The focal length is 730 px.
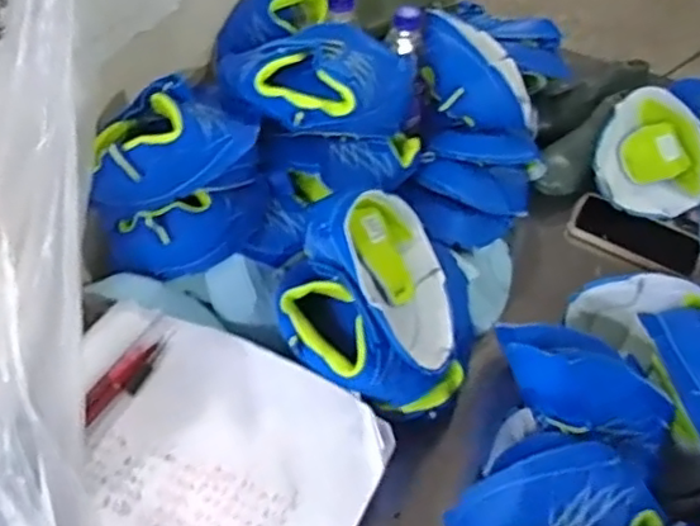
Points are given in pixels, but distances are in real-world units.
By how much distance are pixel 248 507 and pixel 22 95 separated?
1.111ft

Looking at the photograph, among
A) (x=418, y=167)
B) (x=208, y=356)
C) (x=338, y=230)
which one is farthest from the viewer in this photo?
(x=418, y=167)

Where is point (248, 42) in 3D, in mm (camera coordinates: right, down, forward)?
(-106, -236, 777)

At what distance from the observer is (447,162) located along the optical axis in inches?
32.01

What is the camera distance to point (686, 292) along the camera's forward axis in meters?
0.712

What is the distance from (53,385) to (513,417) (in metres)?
0.416

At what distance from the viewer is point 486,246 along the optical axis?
2.812 feet

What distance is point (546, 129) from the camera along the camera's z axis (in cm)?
95.5

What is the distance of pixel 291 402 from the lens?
639mm

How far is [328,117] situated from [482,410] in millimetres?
327

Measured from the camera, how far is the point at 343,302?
2.267 feet

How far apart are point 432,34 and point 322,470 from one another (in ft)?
1.611

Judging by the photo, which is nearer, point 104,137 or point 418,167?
point 104,137

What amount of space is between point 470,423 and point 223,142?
36.7 centimetres

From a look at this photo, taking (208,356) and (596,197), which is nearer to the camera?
(208,356)

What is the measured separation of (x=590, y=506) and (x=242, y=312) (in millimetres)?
349

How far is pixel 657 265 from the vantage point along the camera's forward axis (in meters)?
0.865

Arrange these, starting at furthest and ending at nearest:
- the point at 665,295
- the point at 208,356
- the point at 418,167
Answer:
1. the point at 418,167
2. the point at 665,295
3. the point at 208,356

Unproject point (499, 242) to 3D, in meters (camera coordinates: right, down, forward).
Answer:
(0.181, -0.025, 0.869)

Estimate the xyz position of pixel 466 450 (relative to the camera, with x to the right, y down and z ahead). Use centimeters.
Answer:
(11.6, 18.1, 72.5)

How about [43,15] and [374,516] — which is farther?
[374,516]

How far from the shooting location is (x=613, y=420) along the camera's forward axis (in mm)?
606

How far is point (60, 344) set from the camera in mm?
512
